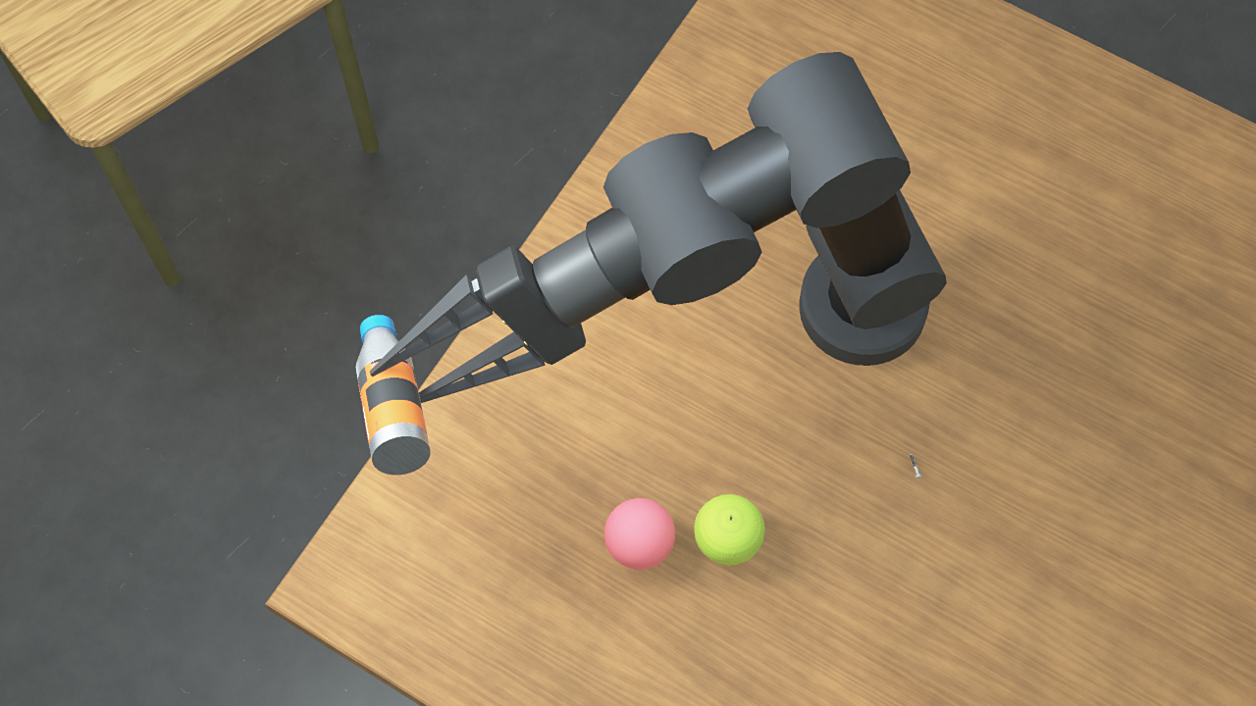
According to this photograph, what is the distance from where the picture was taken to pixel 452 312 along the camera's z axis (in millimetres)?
1564

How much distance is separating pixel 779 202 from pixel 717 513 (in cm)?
35.8

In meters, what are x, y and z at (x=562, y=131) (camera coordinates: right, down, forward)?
(-0.105, -0.357, 3.019)

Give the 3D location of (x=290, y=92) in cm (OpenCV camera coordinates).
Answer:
(-55.0, -42.5, 305.3)

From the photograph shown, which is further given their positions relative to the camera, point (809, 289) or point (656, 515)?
point (809, 289)

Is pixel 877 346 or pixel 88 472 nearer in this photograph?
pixel 877 346

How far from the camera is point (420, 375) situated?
2850 mm

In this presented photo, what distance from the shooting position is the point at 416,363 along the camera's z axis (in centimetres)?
285.8

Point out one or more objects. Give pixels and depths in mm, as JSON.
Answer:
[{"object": "ball", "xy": [640, 533], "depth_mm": 1720}]

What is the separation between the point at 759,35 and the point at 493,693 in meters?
0.76

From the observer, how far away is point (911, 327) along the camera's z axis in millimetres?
1834

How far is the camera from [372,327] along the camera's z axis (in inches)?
64.47

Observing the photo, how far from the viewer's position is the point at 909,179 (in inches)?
76.40

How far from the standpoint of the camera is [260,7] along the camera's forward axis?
2.57 metres

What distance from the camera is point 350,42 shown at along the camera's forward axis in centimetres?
272.8

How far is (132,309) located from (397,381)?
1.44 m

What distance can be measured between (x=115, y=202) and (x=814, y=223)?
175.3cm

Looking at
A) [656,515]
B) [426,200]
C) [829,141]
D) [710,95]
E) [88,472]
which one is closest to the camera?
[829,141]
